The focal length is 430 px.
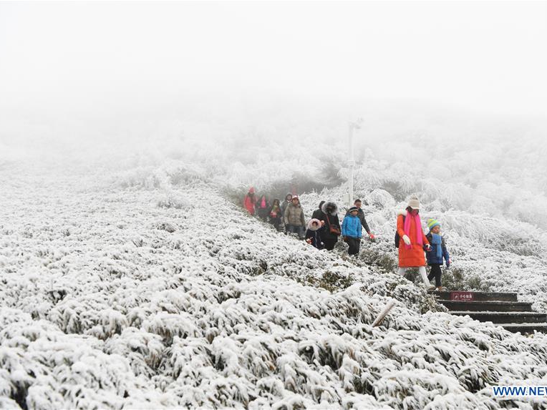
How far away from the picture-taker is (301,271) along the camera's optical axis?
7.48 meters

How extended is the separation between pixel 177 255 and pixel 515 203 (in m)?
15.9

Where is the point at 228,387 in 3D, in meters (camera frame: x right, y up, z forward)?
(-0.41, -1.65, 3.93)

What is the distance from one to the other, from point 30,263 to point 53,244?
139 cm

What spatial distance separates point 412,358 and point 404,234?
3.59 m

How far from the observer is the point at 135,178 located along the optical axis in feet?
59.4

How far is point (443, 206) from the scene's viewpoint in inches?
715

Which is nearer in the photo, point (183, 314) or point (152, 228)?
point (183, 314)

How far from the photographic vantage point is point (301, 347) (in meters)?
4.65

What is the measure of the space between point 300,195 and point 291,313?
45.8 ft

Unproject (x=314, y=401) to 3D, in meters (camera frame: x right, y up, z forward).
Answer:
(0.39, -1.83, 4.04)

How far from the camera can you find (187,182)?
18.7 m

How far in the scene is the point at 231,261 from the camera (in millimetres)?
7337

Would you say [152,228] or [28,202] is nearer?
[152,228]

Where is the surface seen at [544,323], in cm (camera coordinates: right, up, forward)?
(513, -224, 808)

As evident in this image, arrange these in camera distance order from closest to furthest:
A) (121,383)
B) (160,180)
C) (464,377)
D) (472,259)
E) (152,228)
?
(121,383), (464,377), (152,228), (472,259), (160,180)

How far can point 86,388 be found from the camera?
3579 mm

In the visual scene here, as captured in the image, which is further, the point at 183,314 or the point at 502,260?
the point at 502,260

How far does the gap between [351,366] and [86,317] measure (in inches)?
114

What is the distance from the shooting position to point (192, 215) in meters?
12.6

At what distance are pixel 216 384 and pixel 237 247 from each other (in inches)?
163

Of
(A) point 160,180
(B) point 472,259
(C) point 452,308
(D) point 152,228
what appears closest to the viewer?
(C) point 452,308

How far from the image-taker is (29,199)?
1397 centimetres
